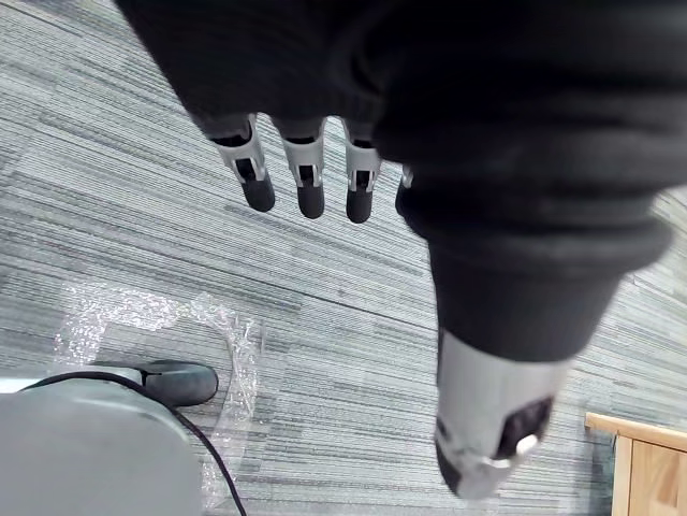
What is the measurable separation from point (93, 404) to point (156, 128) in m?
0.504

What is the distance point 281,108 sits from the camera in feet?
0.237

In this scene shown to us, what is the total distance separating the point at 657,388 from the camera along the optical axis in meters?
1.053

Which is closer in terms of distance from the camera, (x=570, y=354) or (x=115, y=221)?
(x=570, y=354)

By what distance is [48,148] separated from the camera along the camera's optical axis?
19.16 inches

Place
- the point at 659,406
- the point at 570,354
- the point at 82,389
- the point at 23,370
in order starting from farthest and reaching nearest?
the point at 659,406, the point at 23,370, the point at 82,389, the point at 570,354

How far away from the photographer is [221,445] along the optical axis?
531 millimetres

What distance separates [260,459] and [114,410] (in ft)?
1.424

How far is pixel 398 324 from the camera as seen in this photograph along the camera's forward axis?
27.13 inches

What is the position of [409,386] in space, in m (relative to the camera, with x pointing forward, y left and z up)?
(0.685, -0.121, -0.246)

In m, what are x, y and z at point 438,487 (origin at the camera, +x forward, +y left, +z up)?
(0.689, -0.182, -0.458)

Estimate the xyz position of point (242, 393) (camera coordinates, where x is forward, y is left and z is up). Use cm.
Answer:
(55.1, 18.5, -21.0)

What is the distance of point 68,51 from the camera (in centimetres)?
51.0

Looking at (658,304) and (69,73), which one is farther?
(658,304)

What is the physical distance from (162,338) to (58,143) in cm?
33.2

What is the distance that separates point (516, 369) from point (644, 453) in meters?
1.037

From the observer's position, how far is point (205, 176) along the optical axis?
0.563 metres

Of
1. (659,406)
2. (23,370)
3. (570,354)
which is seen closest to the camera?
(570,354)

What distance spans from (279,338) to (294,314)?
0.162ft

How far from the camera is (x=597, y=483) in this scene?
0.886 meters

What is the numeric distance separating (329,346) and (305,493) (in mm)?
255

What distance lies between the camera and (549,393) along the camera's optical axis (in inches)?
2.79

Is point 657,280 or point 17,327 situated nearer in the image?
point 17,327
